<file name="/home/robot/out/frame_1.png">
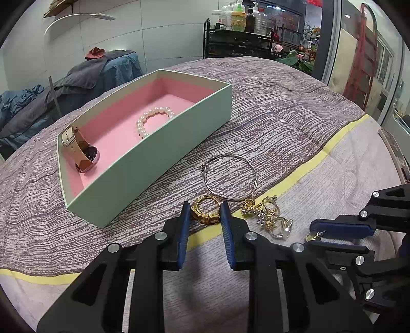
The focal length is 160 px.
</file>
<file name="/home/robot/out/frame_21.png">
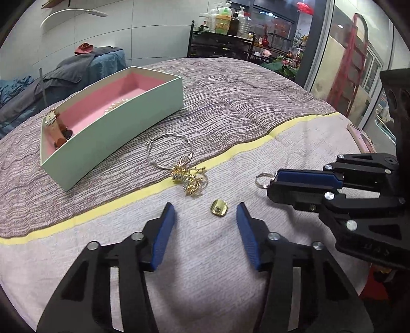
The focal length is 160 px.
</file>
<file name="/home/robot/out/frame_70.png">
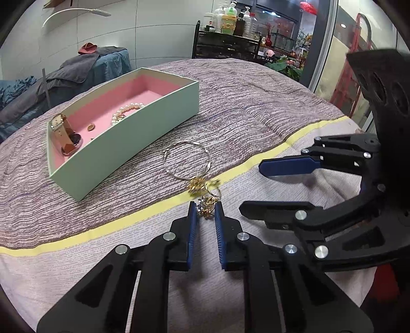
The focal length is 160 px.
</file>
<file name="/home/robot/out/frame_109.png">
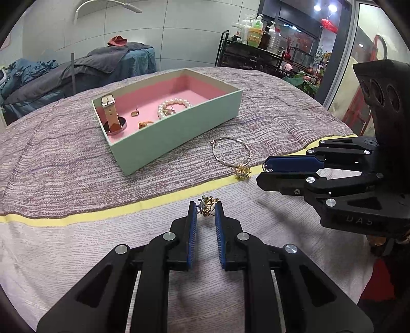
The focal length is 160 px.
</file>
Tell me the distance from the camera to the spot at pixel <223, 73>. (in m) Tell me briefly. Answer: It's about 0.422m away.
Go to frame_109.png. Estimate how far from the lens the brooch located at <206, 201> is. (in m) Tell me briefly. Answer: 0.132m from the camera.
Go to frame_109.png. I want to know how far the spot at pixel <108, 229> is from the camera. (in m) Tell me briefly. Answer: Approximately 0.119m.
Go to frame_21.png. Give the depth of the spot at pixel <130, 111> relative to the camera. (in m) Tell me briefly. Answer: The spot at pixel <130, 111> sits about 0.152m away.
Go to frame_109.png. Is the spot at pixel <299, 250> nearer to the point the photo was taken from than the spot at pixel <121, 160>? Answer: Yes.
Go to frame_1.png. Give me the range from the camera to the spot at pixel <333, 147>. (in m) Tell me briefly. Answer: That's 0.148m.
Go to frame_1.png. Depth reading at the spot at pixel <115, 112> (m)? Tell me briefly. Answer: Roughly 0.207m.
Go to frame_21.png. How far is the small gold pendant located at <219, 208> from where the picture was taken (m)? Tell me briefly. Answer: It's roughly 0.125m from the lens.
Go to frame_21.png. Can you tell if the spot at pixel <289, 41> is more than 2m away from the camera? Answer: Yes.
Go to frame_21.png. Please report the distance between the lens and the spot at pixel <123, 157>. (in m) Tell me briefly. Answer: Close to 0.159m.
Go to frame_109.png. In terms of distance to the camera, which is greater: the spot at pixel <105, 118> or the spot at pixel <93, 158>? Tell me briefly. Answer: The spot at pixel <105, 118>, by depth.
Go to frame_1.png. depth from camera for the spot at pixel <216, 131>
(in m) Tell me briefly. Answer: The spot at pixel <216, 131> sits about 0.185m away.
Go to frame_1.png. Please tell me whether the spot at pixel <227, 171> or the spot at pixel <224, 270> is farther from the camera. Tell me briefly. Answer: The spot at pixel <227, 171> is further.
